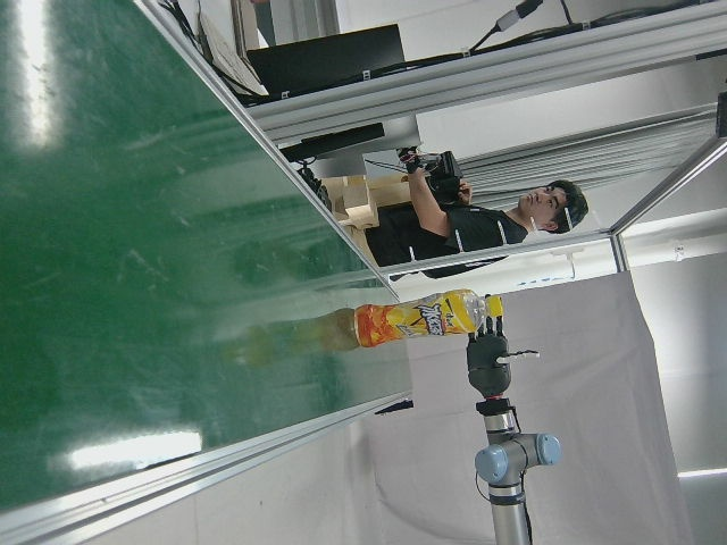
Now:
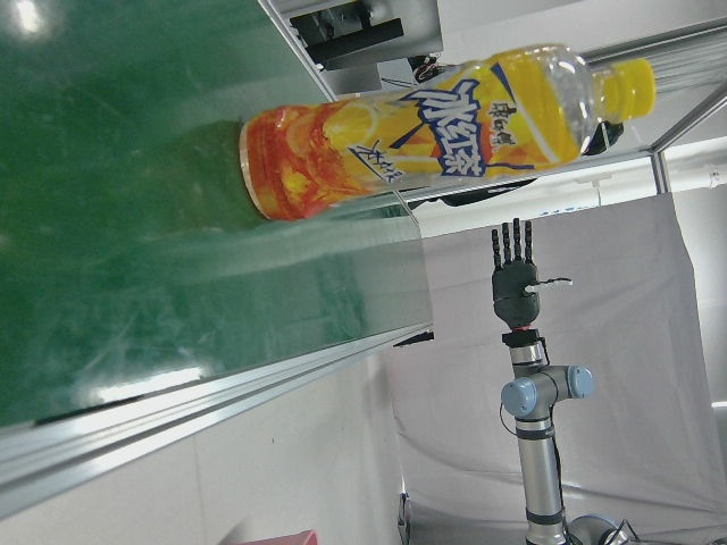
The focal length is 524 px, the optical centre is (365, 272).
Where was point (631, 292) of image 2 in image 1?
[597, 363]
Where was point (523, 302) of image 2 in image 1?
[495, 372]
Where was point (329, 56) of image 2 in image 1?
[318, 152]
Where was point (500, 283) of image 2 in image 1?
[474, 354]
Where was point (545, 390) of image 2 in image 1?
[516, 456]
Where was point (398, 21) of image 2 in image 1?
[379, 124]
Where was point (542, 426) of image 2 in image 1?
[513, 492]
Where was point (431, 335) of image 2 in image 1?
[410, 403]
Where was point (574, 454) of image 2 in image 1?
[549, 522]
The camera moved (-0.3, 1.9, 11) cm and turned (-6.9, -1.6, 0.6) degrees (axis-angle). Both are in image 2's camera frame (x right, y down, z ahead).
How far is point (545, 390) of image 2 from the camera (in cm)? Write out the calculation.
Same point in image 1: (516, 456)
Lens distortion: small
Corrected for the turn = (516, 456) rotated by (6.9, 1.6, -0.6) degrees = (528, 387)
Shift in x = 528 - 545 = -17 px
Pixels from centre = 528 - 365 = 163 px
Depth = (focal length * move right - pixels from centre * move ahead) / shift = (524 * (-0.3) - 163 * 11) / (-17) = (-157.2 - 1793) / (-17) = -1950.2 / (-17) = 114.7 cm
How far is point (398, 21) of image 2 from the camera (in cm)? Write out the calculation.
Same point in image 1: (379, 124)
Lens distortion: small
Corrected for the turn = (379, 124) rotated by (6.9, 1.6, -0.6) degrees = (393, 53)
Shift in y = 53 - 21 = 32 px
Pixels from centre = 53 - 272 = -219 px
Depth = (focal length * move down - pixels from centre * move ahead) / shift = (524 * 1.9 - (-219) * 11) / 32 = (995.6 - (-2409)) / 32 = 3404.6 / 32 = 106.4 cm
